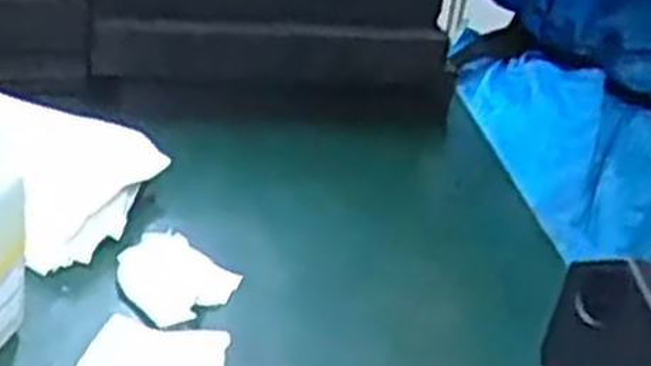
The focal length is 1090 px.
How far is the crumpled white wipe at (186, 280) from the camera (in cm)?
50.6
